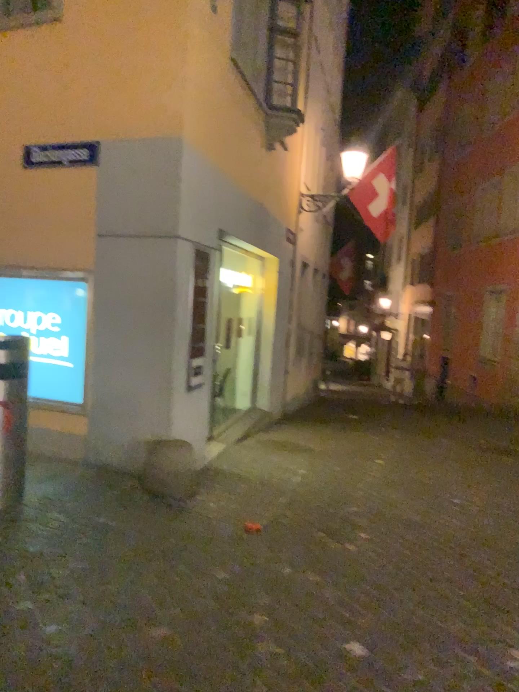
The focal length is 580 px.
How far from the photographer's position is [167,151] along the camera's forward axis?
481 cm

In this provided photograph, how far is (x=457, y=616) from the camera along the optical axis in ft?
10.2

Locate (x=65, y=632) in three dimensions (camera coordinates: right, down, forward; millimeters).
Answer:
(-899, 1366, 2684)

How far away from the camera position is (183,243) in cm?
484

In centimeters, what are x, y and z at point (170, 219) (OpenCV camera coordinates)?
(-73, -99, 480)

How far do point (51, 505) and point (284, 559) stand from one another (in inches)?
68.7

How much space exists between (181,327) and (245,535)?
1.76m

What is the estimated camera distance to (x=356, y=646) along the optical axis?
2740 millimetres

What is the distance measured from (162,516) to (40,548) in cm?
96

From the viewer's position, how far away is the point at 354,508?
4.77 metres

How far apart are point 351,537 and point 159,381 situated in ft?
6.54

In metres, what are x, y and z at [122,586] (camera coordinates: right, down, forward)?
(-0.75, 1.35, 3.15)

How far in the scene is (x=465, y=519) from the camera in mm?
4680

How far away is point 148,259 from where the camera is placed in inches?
193

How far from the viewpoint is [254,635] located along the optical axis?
2.78 meters

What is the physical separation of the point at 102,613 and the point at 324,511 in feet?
7.28

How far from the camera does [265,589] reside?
3.25m
